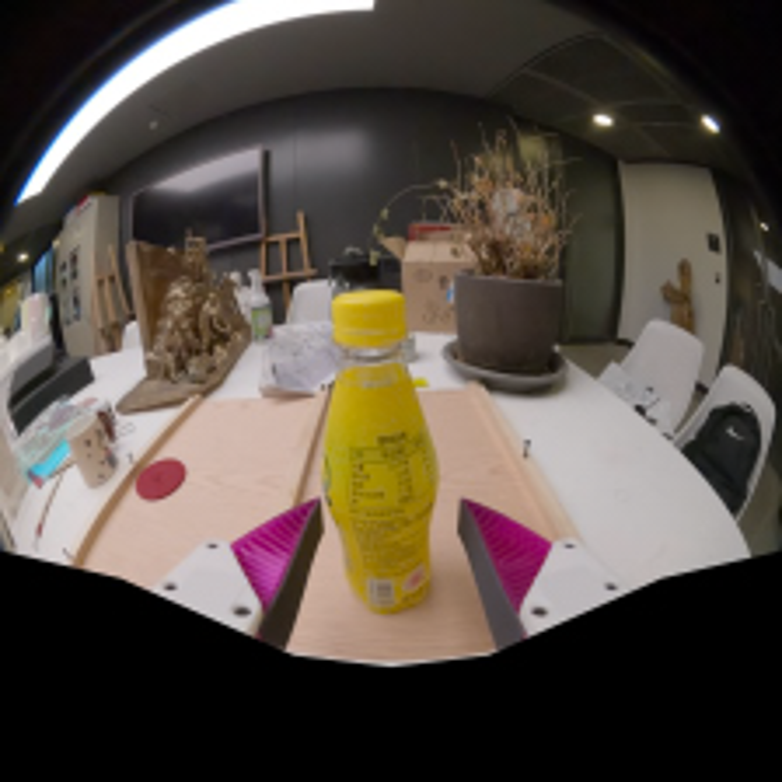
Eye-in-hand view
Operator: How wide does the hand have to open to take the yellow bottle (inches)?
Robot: ~2 inches
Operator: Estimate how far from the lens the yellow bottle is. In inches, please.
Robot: ~5 inches
